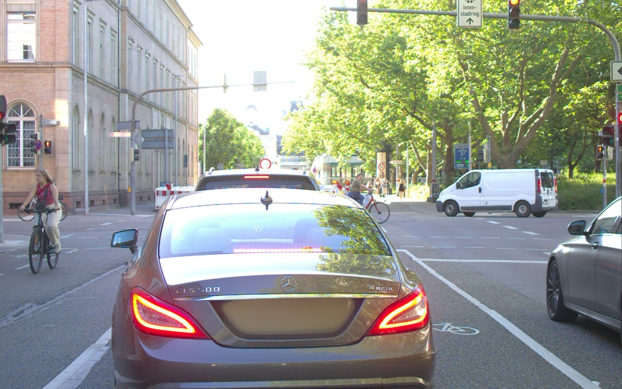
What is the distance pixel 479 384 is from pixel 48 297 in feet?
25.3

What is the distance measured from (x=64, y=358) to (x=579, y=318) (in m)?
5.32

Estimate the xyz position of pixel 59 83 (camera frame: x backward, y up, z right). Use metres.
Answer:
(-44.32, 4.24, -9.96)

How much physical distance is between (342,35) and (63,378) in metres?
62.7

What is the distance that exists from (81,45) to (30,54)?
6.83 ft

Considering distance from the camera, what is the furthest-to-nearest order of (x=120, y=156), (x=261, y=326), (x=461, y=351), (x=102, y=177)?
(x=120, y=156) > (x=102, y=177) > (x=461, y=351) > (x=261, y=326)

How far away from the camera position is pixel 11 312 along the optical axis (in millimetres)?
12942

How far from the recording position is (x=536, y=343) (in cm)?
1042

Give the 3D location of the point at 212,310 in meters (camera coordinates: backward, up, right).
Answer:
(-5.66, -0.60, -0.49)

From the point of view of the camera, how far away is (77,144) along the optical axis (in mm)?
44293

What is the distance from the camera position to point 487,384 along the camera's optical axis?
8311 mm

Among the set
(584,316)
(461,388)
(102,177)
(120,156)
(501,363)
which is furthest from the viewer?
(120,156)

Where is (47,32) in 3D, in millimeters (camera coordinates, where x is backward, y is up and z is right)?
(-44430, 6265, -10474)

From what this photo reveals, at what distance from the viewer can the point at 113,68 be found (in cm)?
5275

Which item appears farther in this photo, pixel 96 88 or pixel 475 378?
pixel 96 88

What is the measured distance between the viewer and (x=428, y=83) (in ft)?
217

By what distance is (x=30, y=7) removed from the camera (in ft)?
146

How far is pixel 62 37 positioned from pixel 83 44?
107 cm

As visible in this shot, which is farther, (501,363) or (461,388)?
(501,363)

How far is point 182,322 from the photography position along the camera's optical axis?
574 centimetres

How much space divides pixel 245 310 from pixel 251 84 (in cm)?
4248

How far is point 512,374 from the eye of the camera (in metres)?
8.72

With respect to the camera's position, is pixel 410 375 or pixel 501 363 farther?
pixel 501 363
